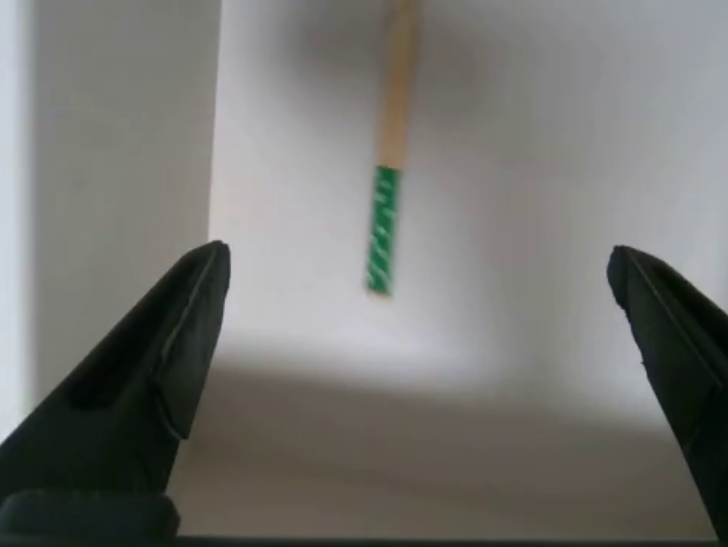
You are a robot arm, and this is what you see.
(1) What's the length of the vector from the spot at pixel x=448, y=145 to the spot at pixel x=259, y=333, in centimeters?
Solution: Just about 15.4 cm.
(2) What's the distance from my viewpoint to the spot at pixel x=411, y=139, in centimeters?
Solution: I'd estimate 26.3 cm.
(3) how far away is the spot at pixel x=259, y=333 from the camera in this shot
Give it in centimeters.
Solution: The spot at pixel x=259, y=333 sits about 30.3 cm away.
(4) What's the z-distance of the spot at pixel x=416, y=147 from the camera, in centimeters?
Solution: Depth: 26.3 cm.
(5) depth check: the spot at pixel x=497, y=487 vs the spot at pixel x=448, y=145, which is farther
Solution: The spot at pixel x=497, y=487, by depth.
